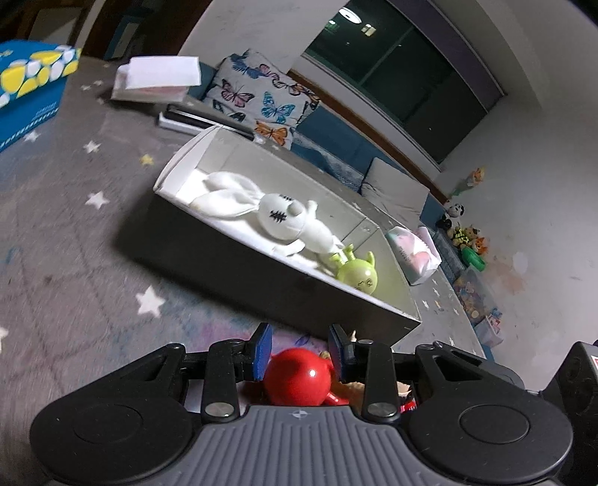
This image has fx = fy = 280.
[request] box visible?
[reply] Yes.
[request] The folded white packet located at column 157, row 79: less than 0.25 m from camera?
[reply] No.
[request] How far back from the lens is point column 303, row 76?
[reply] Approx. 2.019 m.
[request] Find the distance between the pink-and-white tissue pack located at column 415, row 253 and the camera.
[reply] Approx. 0.539 m.
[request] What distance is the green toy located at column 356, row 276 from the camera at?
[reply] Approx. 0.327 m.
